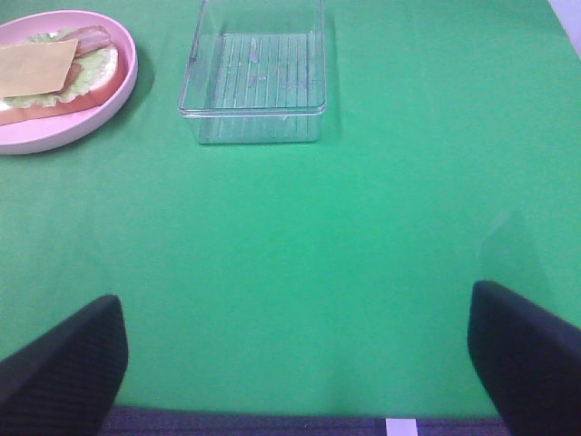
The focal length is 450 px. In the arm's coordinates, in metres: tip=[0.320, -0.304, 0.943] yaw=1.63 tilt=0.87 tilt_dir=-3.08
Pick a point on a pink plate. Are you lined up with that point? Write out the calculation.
Pink plate: pixel (45, 133)
Going straight down, the gripper lands at: (282, 401)
Gap right in the image ≈ -0.233 m
Gap up in the image ≈ 0.247 m
Image right, in the arm's axes = (cos(yaw), sin(yaw)) = (cos(1.63), sin(1.63)) = (-0.059, 0.998)
Image up, in the arm's axes = (-sin(yaw), cos(yaw)) = (-0.998, -0.059)
Move = gap right × image right + gap up × image up = -0.233 × (-0.059, 0.998) + 0.247 × (-0.998, -0.059) = (-0.233, -0.247) m
Goal = tip + move = (0.320, -0.304) + (-0.233, -0.247) = (0.087, -0.551) m
Distance to move = √((-0.233)² + (-0.247)²) = 0.340 m
Lined up (within 0.02 m)? 0.340 ≥ 0.02, so no
